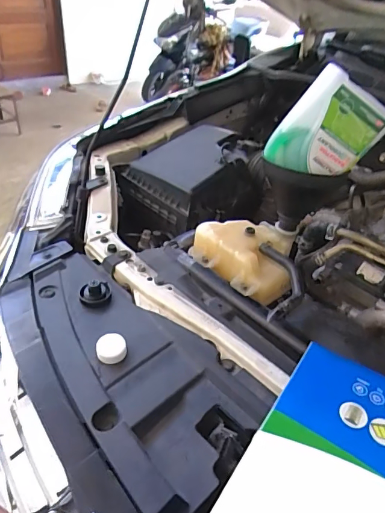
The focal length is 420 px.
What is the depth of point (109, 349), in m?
0.57
